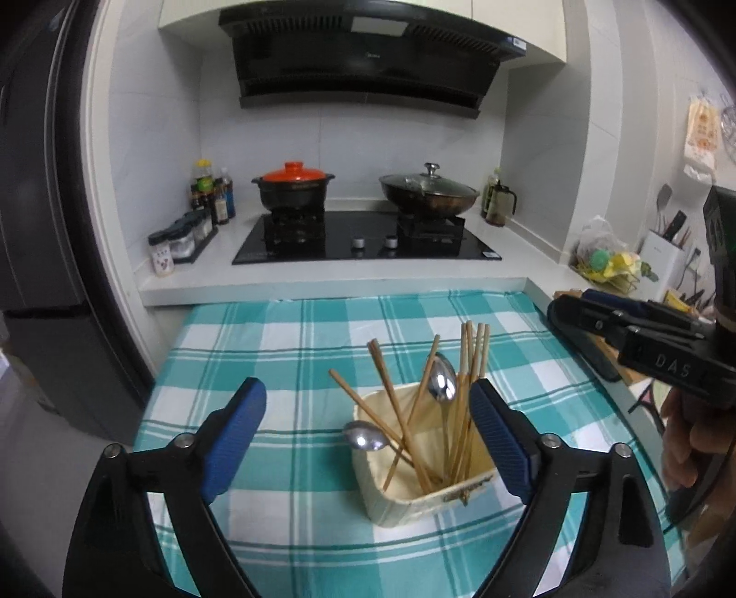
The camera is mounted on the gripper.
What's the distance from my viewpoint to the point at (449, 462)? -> I'd estimate 0.29 meters.
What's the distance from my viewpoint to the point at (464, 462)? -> I'd estimate 0.28 meters.
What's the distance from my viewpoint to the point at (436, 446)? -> I'd estimate 0.34 meters.
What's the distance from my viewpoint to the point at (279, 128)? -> I'd estimate 0.86 meters.
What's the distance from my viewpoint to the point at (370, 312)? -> I'd estimate 0.60 meters.
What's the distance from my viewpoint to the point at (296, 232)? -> I'd estimate 0.76 meters.
